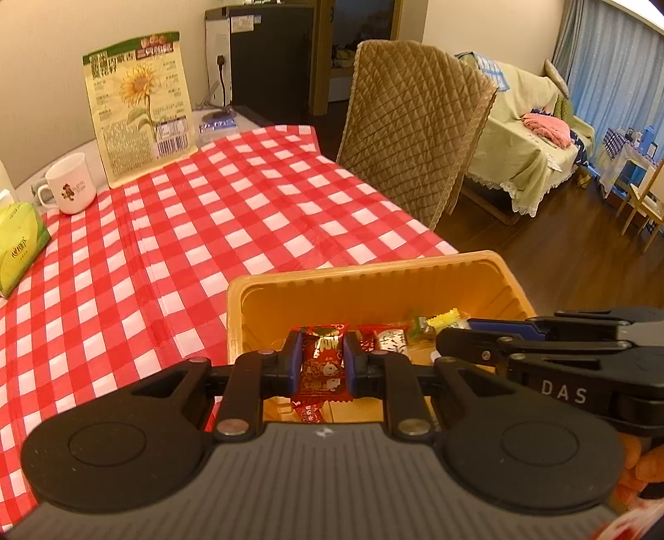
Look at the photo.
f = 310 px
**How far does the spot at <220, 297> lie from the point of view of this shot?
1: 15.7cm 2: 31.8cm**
2: 31.8cm

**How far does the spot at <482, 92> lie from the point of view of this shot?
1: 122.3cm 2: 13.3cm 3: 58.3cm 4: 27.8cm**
3: 58.3cm

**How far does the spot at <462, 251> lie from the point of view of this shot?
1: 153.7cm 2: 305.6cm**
1: 153.7cm

